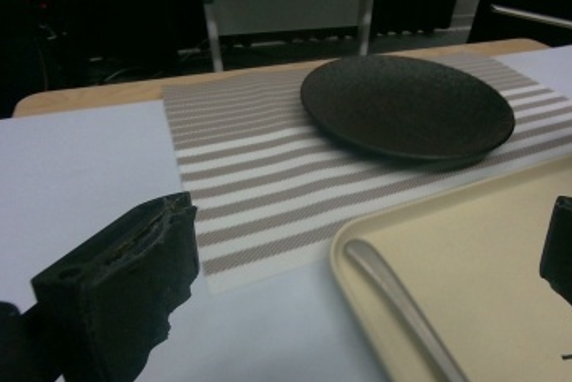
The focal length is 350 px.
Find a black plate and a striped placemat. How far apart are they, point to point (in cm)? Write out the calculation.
Black plate: at (407, 109), depth ~ 36.1 cm
Striped placemat: at (277, 186), depth ~ 27.0 cm
Difference in the image plane ~ 14.5 cm
Depth difference = 36.1 - 27.0 = 9.1 cm
Straight-line distance = sqrt(difference in the image plane**2 + depth difference**2) = sqrt(14.5**2 + 9.1**2) = 17.1 cm
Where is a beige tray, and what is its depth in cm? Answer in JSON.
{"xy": [458, 240], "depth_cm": 23.8}
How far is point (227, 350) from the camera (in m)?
0.177
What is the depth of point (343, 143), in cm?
32.0
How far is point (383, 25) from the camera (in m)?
2.393
